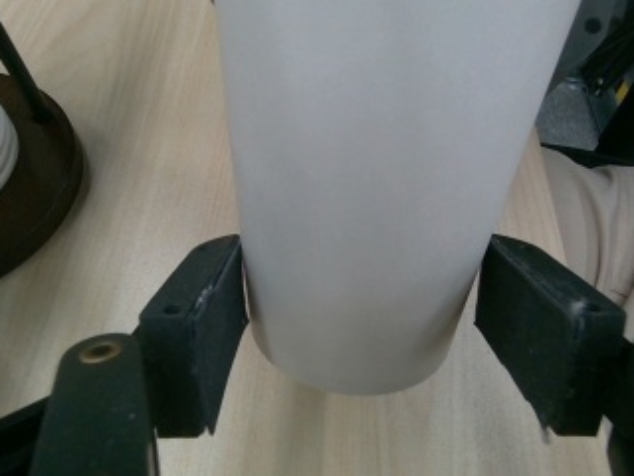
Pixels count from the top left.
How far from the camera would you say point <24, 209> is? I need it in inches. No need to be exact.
6 inches
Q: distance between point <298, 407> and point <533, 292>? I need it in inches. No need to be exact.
4 inches
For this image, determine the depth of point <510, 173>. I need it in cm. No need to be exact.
7 centimetres
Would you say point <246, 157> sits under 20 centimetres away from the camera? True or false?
True
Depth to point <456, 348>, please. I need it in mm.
167 millimetres
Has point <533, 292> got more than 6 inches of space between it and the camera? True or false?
False
